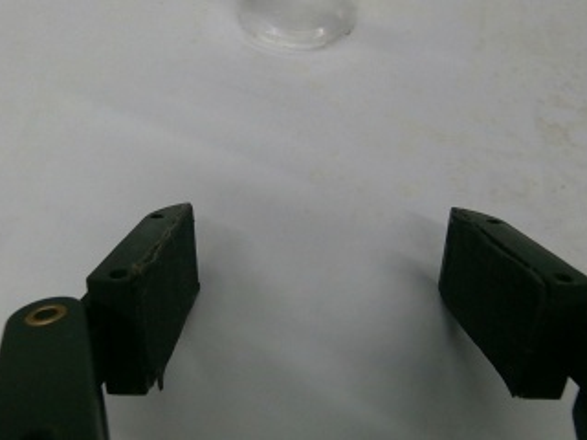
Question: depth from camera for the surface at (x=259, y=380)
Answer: Roughly 9.3 cm

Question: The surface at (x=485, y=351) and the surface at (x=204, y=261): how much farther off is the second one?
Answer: Roughly 3.0 cm

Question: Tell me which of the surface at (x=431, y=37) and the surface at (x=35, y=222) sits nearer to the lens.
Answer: The surface at (x=35, y=222)

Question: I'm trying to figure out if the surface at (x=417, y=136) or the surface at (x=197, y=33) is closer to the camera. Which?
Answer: The surface at (x=417, y=136)

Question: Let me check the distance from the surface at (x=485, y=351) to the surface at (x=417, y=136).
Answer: Roughly 7.6 cm

